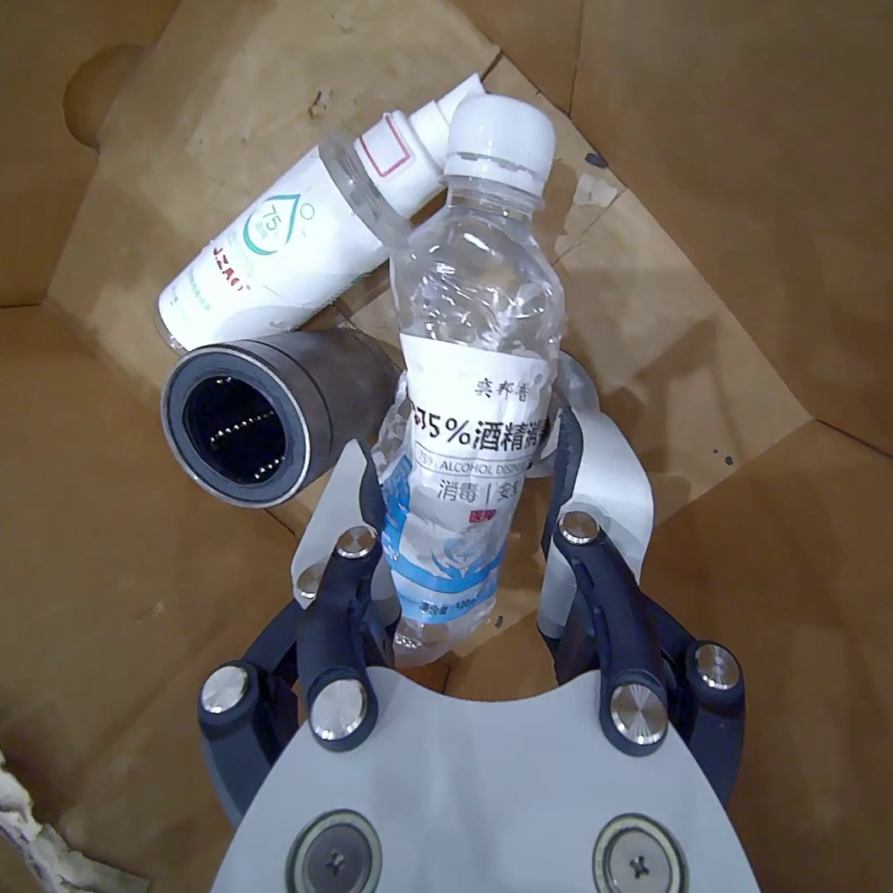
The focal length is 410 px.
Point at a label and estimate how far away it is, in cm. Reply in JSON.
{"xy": [477, 423], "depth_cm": 10.8}
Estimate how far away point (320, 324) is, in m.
0.173
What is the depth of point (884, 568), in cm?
9.2
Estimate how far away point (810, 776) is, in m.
0.075
